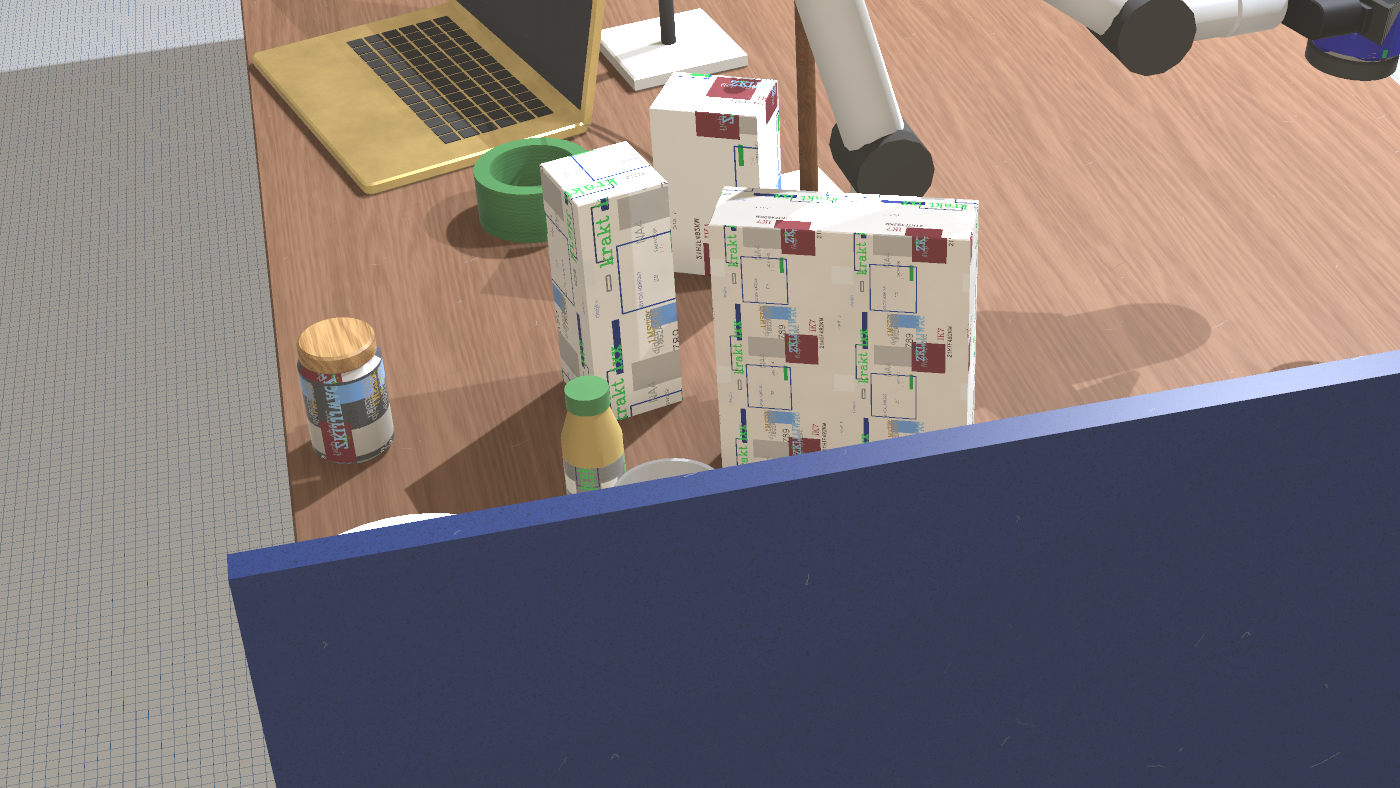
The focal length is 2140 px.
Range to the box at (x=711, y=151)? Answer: roughly 1.72 m
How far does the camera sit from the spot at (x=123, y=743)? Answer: roughly 2.36 m
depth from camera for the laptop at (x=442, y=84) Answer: roughly 2.09 m
